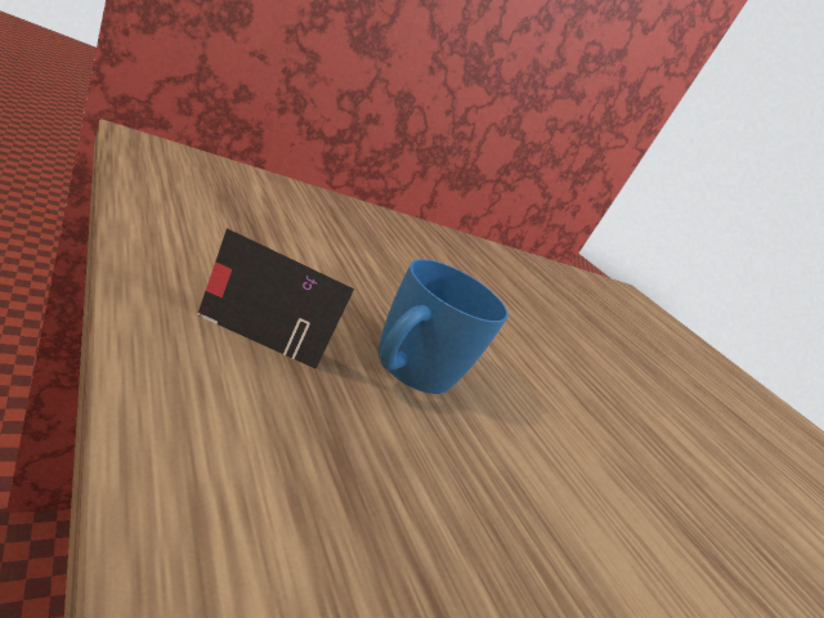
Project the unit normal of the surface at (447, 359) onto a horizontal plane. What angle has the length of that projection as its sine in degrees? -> approx. 84°
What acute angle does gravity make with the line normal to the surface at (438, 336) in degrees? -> approx. 87°
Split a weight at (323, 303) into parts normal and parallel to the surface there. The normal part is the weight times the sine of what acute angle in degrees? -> approx. 0°
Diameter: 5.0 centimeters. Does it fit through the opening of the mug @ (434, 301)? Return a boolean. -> true
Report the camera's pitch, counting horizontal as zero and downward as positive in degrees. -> approx. 24°
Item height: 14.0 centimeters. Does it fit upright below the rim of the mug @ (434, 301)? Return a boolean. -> false
